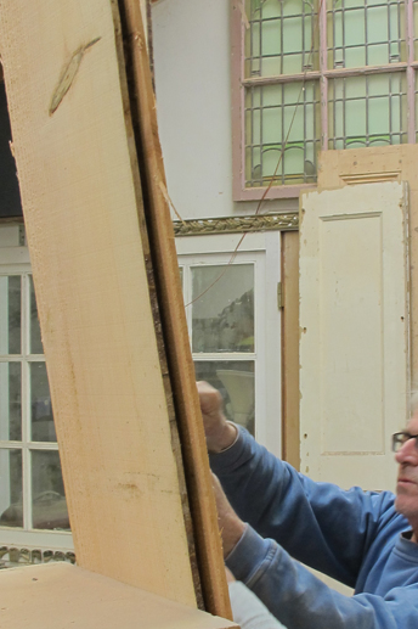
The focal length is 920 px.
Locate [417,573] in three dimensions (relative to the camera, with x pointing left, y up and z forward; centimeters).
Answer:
(-37, -45, 157)

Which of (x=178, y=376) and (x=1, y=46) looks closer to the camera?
(x=178, y=376)

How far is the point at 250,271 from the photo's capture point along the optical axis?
3454mm

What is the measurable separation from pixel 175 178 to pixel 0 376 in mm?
1162

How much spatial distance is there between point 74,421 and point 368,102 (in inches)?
107

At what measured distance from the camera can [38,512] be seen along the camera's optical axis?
3868mm

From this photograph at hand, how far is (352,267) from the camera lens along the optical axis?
10.5 ft

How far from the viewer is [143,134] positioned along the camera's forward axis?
0.64 meters

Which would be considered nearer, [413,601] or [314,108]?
[413,601]

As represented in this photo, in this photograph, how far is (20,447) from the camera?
3.92 m

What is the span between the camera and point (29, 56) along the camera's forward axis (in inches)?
32.2

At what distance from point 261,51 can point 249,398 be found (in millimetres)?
1303

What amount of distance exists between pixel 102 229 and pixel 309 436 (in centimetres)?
259

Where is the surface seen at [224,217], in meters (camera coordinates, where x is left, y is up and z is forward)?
(-0.06, 0.37, 3.50)

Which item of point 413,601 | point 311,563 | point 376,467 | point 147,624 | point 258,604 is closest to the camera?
point 147,624

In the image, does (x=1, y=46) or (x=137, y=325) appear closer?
(x=137, y=325)

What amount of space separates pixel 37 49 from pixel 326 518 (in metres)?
1.29

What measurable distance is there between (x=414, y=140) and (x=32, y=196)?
2.57m

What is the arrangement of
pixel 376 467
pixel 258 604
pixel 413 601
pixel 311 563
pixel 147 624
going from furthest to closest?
pixel 376 467 > pixel 311 563 > pixel 413 601 > pixel 258 604 > pixel 147 624

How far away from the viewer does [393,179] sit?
3.22m

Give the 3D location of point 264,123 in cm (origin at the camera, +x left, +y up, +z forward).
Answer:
(-21, 71, 347)

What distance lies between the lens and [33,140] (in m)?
0.83

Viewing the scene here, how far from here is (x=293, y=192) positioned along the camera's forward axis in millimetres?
3385
